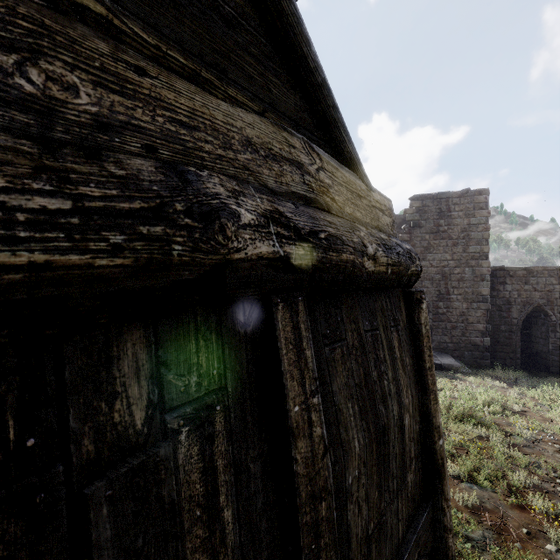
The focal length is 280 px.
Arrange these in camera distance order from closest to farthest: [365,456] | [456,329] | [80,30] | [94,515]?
[94,515]
[80,30]
[365,456]
[456,329]

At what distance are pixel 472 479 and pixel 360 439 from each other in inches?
227

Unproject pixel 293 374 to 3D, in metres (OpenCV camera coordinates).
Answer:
(0.06, 0.41, 1.21)

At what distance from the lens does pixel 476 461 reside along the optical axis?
19.6ft

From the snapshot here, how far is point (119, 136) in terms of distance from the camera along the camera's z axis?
0.83m

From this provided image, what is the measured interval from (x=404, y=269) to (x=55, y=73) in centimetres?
240

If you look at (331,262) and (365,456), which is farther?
(365,456)

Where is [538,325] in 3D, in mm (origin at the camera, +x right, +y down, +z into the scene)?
(17112, 2982, 18531)

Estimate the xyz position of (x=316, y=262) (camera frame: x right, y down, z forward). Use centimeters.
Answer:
(17, -8, 133)

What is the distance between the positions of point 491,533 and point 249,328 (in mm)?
5658

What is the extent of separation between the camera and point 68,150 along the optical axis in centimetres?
71

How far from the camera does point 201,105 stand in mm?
1052

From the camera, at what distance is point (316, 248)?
4.35 feet

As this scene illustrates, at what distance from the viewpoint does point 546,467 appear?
5926 millimetres

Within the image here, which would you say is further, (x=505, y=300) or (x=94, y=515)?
(x=505, y=300)

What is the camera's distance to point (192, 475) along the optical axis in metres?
0.91

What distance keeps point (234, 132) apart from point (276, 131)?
315 millimetres

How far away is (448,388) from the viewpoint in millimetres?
11227

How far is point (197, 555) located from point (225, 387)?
0.51 m

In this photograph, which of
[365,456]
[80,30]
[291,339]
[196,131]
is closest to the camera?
[80,30]

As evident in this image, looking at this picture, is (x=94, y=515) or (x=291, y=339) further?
(x=291, y=339)

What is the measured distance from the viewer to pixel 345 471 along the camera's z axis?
1.54 metres

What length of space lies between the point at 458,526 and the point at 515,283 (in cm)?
1746
